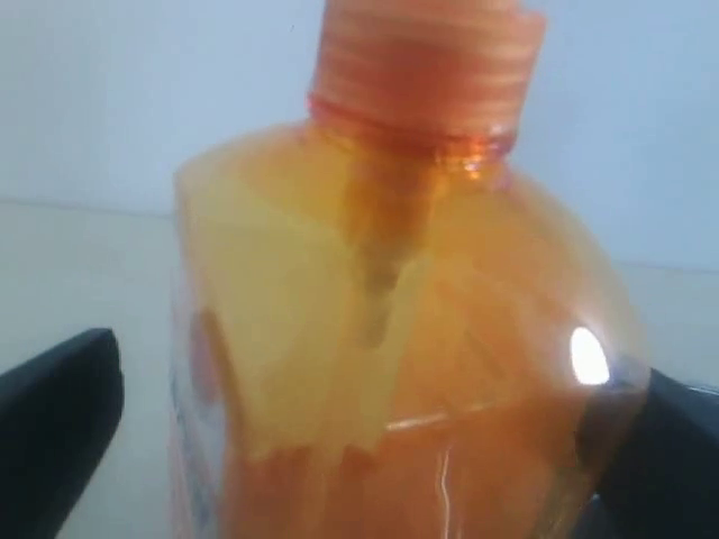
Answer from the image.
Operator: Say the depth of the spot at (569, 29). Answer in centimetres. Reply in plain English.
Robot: Maybe 41.3 centimetres.
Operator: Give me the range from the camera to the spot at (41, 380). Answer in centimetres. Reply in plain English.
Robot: It's 9.0 centimetres away.
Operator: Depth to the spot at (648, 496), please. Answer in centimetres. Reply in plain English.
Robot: 9.4 centimetres, roughly.
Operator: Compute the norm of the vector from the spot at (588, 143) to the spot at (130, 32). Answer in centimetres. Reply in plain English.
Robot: 36.9 centimetres
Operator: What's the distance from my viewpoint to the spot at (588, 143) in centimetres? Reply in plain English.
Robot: 46.4 centimetres or so.
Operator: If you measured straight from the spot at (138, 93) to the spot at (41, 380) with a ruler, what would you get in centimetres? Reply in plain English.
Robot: Approximately 38.8 centimetres.
